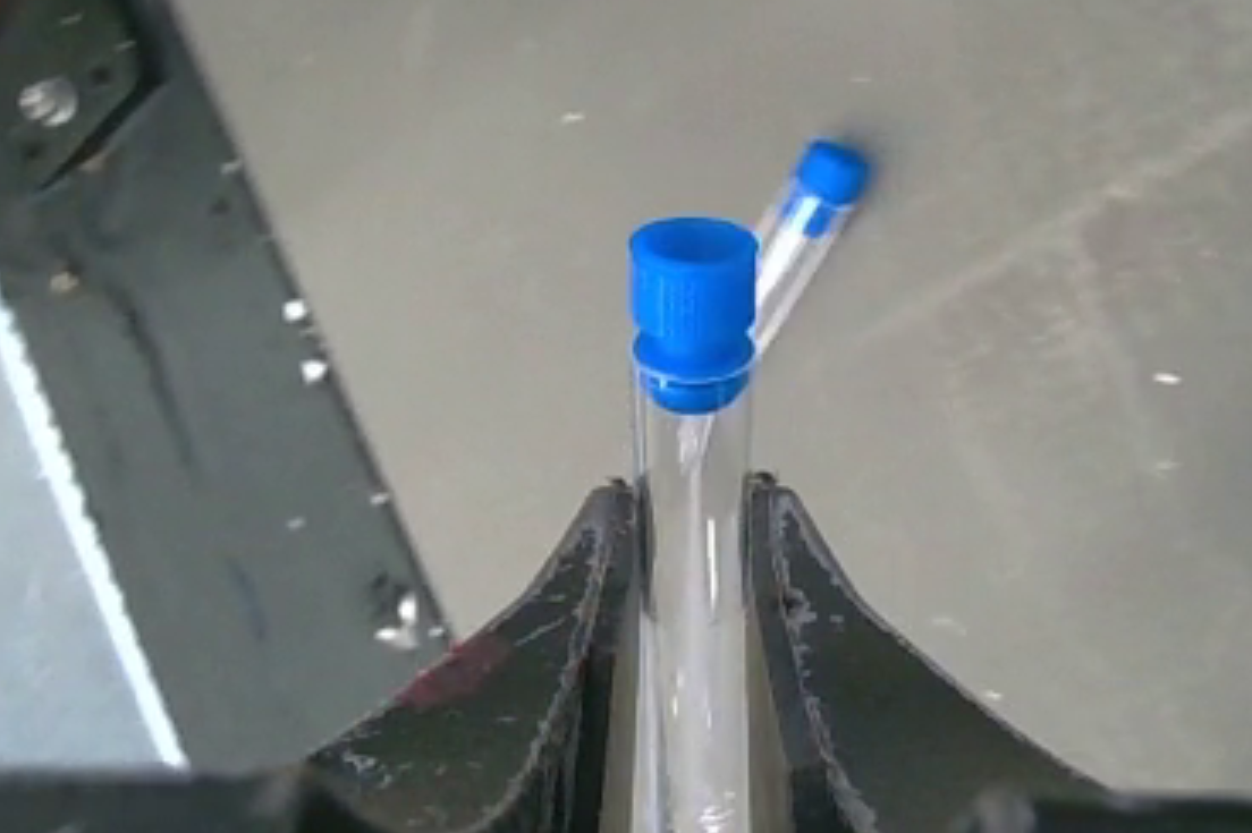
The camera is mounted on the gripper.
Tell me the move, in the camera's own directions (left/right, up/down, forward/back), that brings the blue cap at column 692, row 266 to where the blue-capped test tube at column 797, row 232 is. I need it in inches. right 0.7 in, up 0.6 in and forward 5.8 in
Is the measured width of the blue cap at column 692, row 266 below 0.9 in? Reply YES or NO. YES
